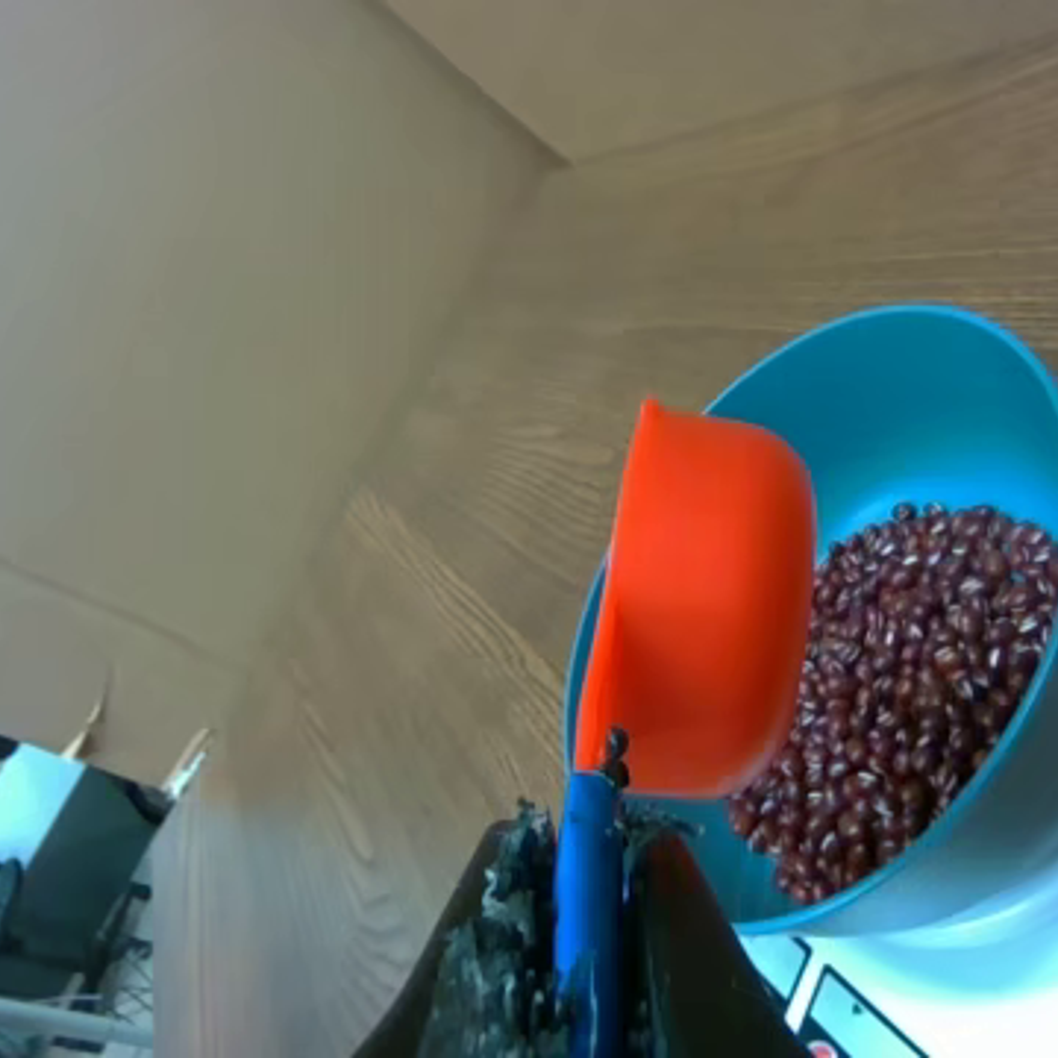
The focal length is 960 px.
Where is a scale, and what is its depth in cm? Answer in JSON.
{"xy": [1024, 980], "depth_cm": 23.0}
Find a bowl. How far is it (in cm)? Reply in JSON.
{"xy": [906, 395], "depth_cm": 27.8}
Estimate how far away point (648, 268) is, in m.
0.675
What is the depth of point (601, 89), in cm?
75.7
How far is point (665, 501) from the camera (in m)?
0.142
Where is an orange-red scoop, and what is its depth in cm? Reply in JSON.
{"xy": [692, 677], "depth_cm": 13.7}
